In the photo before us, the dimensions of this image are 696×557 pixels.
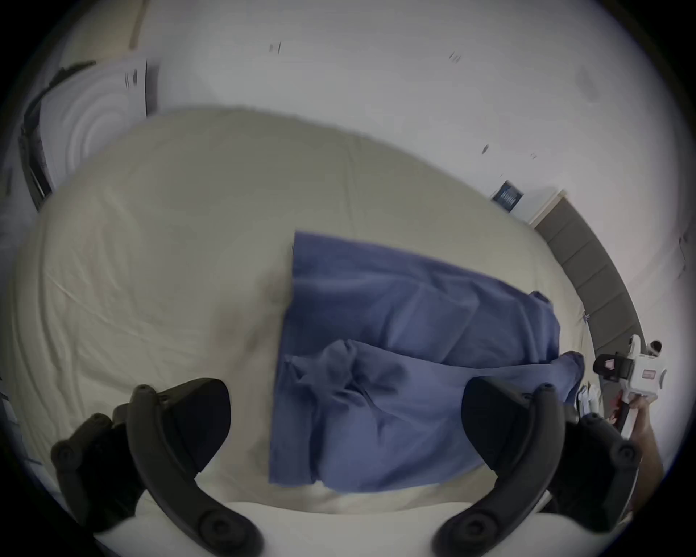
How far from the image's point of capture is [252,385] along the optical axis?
0.575ft

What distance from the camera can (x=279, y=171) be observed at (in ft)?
1.458

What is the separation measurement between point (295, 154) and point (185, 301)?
0.537 m

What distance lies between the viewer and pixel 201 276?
0.731 ft

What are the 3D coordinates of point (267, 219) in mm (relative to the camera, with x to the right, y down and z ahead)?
(-137, -102, 324)

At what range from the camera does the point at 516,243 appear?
0.722m

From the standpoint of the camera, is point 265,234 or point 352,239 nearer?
point 265,234

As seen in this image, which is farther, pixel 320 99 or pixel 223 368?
pixel 320 99

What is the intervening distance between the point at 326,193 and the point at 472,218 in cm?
57.3

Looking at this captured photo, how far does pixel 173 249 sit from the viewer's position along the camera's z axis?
22.8cm

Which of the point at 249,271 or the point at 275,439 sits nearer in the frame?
the point at 275,439

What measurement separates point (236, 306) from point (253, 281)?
0.042 metres

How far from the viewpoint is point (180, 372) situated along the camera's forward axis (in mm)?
152

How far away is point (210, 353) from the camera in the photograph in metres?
0.177

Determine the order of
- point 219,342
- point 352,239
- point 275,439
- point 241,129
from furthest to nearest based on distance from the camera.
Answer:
point 241,129
point 352,239
point 219,342
point 275,439

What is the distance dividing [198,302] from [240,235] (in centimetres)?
12.7

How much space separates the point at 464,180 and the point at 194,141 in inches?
45.24

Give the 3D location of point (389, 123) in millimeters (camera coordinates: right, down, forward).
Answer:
(169, -639, 680)

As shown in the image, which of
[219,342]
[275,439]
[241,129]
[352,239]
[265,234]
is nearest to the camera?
[275,439]

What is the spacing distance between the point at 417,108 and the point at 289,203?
0.714 metres

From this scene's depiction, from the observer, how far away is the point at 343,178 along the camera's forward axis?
0.518m

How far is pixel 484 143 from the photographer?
0.672 meters

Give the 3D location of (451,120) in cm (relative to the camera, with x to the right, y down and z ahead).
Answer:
(43.8, -67.1, 62.9)
